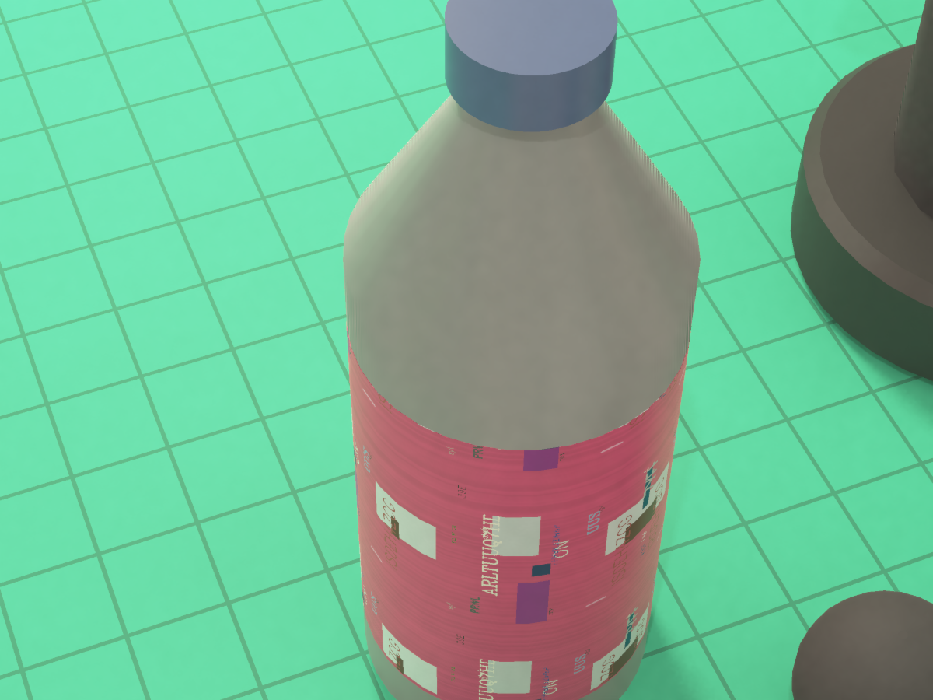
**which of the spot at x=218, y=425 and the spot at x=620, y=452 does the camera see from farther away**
The spot at x=218, y=425.

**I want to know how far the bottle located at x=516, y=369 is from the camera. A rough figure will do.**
About 37cm.

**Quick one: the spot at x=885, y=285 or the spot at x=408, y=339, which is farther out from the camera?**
The spot at x=885, y=285.

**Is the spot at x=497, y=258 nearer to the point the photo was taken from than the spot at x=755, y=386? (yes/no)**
Yes.

